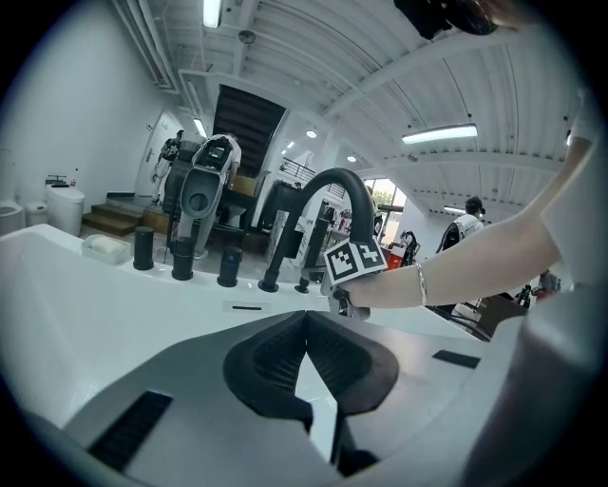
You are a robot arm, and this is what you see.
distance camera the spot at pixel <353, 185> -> 0.19m.
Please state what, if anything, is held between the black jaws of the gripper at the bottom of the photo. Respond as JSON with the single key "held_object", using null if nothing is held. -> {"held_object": null}
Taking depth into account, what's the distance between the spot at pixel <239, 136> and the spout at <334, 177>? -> 4.02m.
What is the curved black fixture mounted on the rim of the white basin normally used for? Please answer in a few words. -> Dispensing water
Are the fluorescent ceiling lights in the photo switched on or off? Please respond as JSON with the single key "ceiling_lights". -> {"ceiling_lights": "on"}
